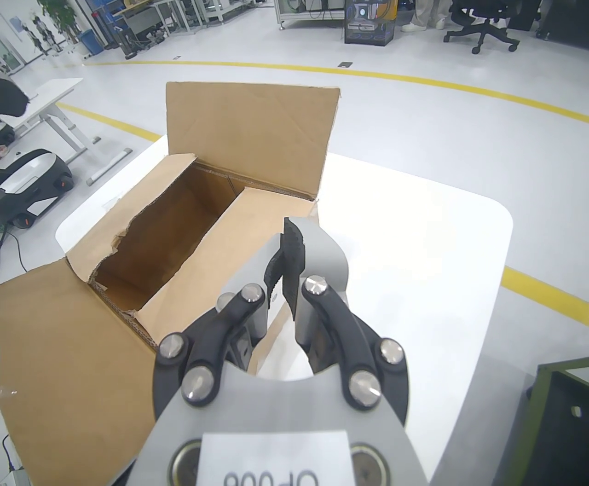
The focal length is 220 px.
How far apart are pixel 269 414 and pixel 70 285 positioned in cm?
35.3

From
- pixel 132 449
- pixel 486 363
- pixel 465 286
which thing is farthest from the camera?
pixel 486 363

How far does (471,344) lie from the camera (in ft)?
0.95

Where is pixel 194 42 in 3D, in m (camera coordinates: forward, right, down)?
(3.437, -1.512, -3.220)

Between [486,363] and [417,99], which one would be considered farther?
[417,99]

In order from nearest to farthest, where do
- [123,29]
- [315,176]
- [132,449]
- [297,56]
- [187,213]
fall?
[132,449], [315,176], [187,213], [297,56], [123,29]

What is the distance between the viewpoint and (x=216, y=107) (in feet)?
1.03

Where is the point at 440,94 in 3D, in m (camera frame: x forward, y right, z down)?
(1.570, 1.176, -1.084)

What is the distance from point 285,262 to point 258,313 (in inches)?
1.57

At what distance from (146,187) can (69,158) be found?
270.1cm

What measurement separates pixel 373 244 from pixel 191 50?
433.9 cm

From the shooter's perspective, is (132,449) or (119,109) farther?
(119,109)

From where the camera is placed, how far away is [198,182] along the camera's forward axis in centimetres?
41.2

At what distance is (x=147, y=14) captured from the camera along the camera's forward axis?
144.46 inches

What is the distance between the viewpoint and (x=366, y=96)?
171.3cm

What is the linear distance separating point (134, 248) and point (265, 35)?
379.2cm

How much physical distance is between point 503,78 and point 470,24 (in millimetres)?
846

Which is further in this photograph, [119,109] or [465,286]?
[119,109]

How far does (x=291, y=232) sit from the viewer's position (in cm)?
11.5

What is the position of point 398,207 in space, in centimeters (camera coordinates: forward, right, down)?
(42.7, 22.1, -5.6)

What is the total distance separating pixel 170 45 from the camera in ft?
11.90

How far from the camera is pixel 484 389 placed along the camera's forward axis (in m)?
0.68

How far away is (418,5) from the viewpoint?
2072 millimetres
